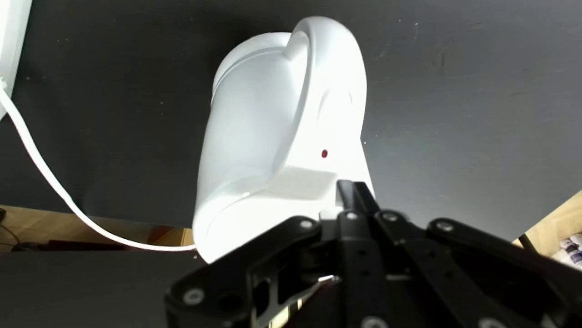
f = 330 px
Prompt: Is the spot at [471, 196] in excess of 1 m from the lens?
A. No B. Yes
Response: A

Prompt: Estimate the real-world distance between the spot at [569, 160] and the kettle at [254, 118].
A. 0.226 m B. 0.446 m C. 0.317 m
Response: B

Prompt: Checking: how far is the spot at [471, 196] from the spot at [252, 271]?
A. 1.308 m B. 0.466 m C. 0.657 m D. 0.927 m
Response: B

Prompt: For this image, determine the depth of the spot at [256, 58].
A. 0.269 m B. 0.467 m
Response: A

